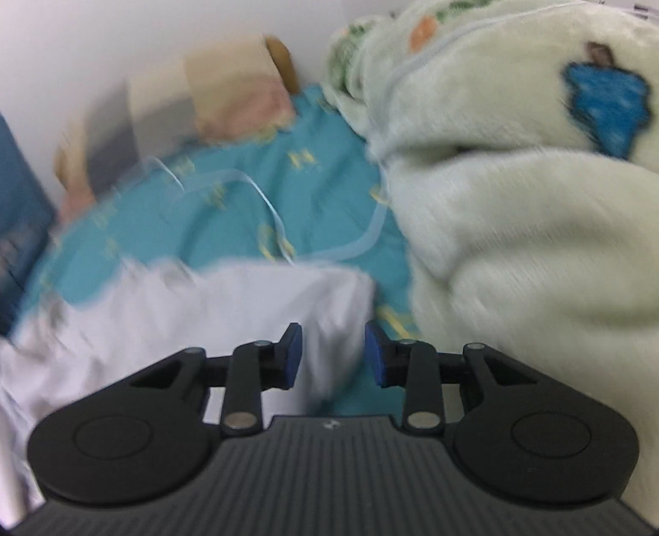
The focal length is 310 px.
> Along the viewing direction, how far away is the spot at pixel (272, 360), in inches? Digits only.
3.7
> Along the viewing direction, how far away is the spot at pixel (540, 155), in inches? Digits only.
3.7
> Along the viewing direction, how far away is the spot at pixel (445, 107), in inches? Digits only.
6.2
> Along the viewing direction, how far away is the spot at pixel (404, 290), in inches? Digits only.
10.1
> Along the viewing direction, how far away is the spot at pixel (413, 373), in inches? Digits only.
3.0
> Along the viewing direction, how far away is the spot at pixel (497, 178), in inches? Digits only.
4.4
